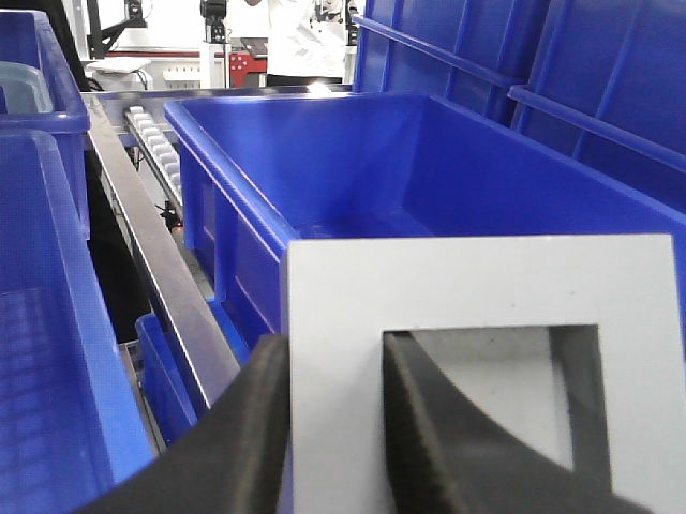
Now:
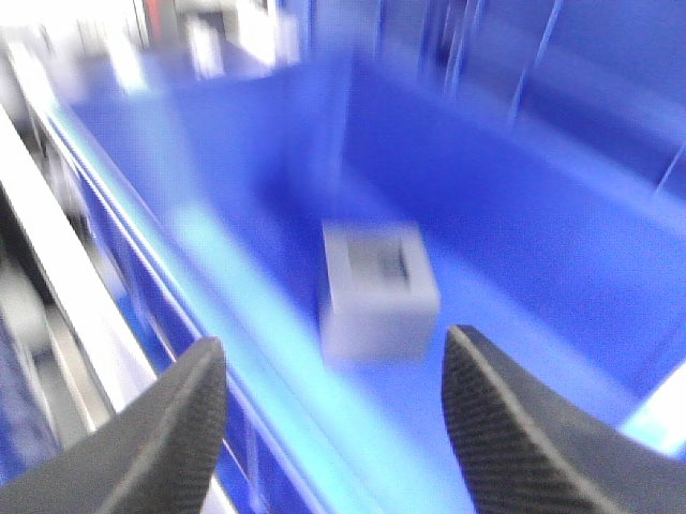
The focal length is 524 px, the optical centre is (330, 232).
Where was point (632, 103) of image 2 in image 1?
out of view
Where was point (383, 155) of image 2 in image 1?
[445, 191]
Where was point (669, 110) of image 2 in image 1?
out of view
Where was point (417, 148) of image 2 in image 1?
[479, 184]
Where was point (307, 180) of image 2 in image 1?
[370, 208]
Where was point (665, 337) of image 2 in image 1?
out of view
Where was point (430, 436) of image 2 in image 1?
hidden
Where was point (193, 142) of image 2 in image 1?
[277, 154]
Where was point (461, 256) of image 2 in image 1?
hidden
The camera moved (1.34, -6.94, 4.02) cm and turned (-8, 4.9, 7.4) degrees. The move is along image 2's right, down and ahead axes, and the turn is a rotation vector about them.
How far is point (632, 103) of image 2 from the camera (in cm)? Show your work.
Same point in image 1: out of view, so can't triangulate
Depth by eye ≈ 55.8 cm
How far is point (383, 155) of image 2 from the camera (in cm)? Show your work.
Same point in image 1: (445, 191)
Lens distortion: small
Corrected for the turn = (445, 191) rotated by (8, -4.9, -7.4) degrees = (390, 106)
Disparity in y = 106 − 155 = -49 px
Pixels from centre = 106 − 232 = -126 px
Depth = (focal length × move down − pixels from centre × move ahead) ÷ disparity = (524 × (-6.94) − (-126) × 4.02) ÷ (-49) = (-3636.56 − (-506.52)) ÷ (-49) = -3130.04 ÷ (-49) = 63.9 cm
